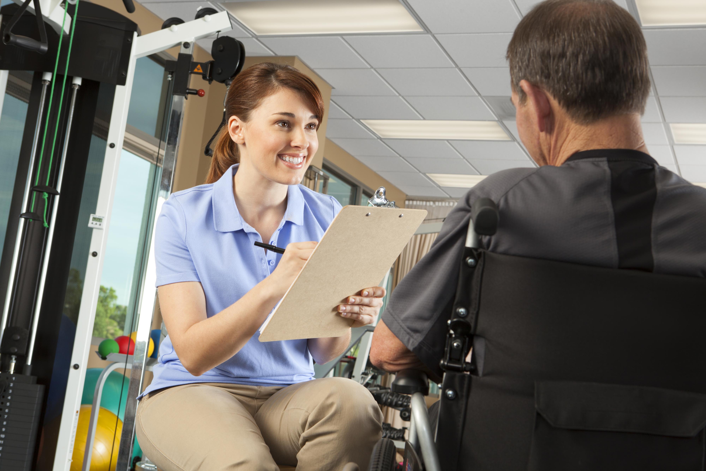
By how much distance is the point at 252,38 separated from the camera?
4207mm

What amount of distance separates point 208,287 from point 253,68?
535mm

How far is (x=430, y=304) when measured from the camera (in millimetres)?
801

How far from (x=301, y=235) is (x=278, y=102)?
0.31 meters

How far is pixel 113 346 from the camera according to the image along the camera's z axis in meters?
2.62

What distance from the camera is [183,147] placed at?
444cm

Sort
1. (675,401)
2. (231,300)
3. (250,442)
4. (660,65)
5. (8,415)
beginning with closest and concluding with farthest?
(675,401) → (250,442) → (231,300) → (8,415) → (660,65)

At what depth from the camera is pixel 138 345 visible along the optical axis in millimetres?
2178

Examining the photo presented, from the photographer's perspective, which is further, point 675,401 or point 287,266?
point 287,266

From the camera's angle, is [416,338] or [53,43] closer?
[416,338]

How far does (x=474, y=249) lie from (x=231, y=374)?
673 mm

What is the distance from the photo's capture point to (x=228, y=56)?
229cm

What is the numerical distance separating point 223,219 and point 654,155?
5178mm

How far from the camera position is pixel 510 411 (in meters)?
0.75

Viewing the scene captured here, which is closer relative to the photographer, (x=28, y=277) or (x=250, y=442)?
(x=250, y=442)

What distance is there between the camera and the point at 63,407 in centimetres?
211

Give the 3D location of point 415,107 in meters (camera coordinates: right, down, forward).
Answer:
(0.54, -1.11, 5.15)

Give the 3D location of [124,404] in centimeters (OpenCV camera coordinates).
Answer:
(-101, 74, 261)

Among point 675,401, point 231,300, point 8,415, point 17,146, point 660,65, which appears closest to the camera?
point 675,401

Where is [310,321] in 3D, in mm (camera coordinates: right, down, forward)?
(-76, 156, 1071)

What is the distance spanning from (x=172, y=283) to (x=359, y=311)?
0.40 metres

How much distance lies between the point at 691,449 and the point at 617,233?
0.28m

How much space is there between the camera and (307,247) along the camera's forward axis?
1.07 m
